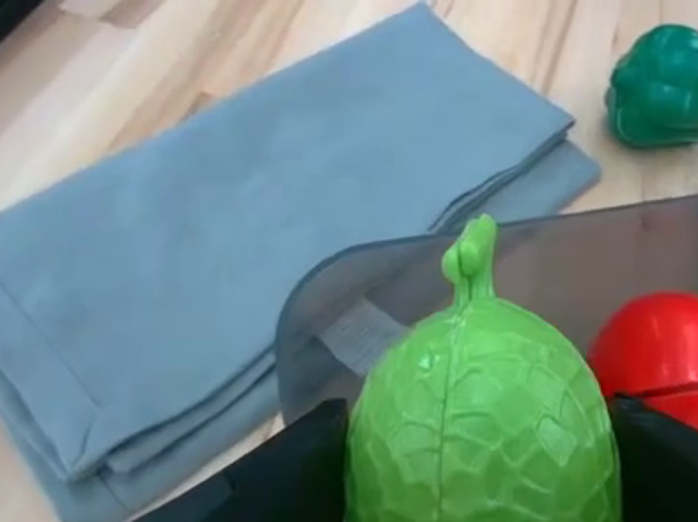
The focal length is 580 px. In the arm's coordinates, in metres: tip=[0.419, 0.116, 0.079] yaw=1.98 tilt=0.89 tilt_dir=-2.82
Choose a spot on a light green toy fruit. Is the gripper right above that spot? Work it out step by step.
Light green toy fruit: at (484, 480)
Where the gripper would land: (475, 424)
Gap right in the image ≈ -0.005 m
Gap up in the image ≈ -0.019 m
Image right, in the arm's axes = (cos(yaw), sin(yaw)) = (cos(1.98), sin(1.98)) = (-0.398, 0.917)
Image up, in the arm's axes = (-sin(yaw), cos(yaw)) = (-0.917, -0.398)
Move = gap right × image right + gap up × image up = -0.005 × (-0.398, 0.917) + (-0.019) × (-0.917, -0.398) = (0.019, 0.003) m
Target = tip + move = (0.419, 0.116) + (0.019, 0.003) = (0.438, 0.119) m
Distance to move = √(0.019² + 0.003²) = 0.019 m
Lined up (within 0.02 m)? 0.019 < 0.02, so yes
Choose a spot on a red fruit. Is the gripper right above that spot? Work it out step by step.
Red fruit: at (682, 354)
Where the gripper would land: (475, 424)
Gap right in the image ≈ 0.063 m
Gap up in the image ≈ 0.033 m
Image right, in the arm's axes = (cos(yaw), sin(yaw)) = (cos(1.98), sin(1.98)) = (-0.398, 0.917)
Image up, in the arm's axes = (-sin(yaw), cos(yaw)) = (-0.917, -0.398)
Move = gap right × image right + gap up × image up = 0.063 × (-0.398, 0.917) + 0.033 × (-0.917, -0.398) = (-0.055, 0.045) m
Target = tip + move = (0.419, 0.116) + (-0.055, 0.045) = (0.364, 0.161) m
Distance to move = √((-0.055)² + 0.045²) = 0.071 m
Lined up (within 0.02 m)? 0.071 ≥ 0.02, so no
